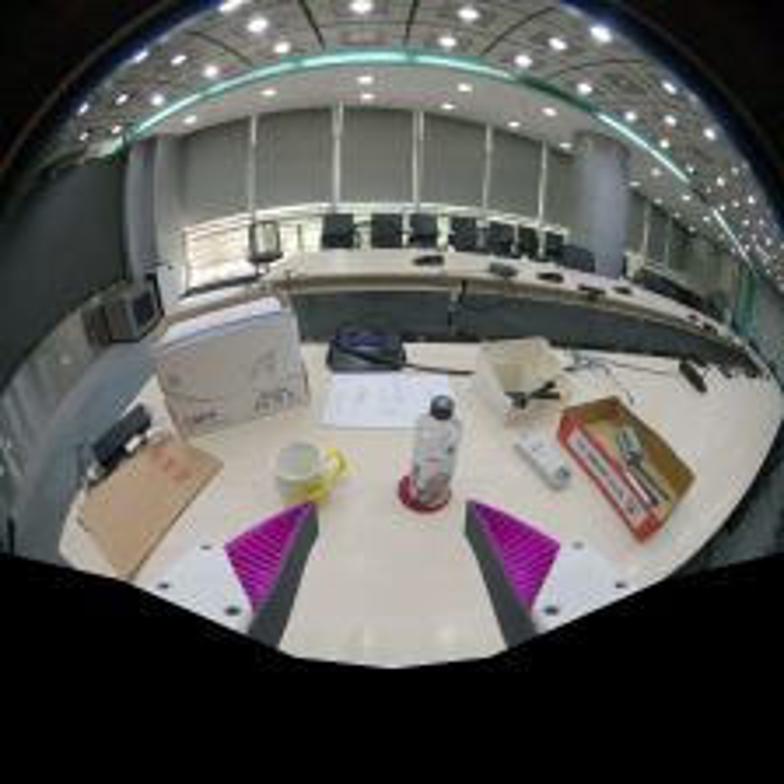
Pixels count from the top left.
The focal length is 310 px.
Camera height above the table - 425 millimeters
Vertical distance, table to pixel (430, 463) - 108 millimeters
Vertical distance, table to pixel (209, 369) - 156 millimeters
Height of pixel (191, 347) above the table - 210 millimeters
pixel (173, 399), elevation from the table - 114 millimeters
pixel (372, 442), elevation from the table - 0 millimeters
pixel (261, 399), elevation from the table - 51 millimeters
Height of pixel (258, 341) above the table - 185 millimeters
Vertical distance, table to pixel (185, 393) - 119 millimeters
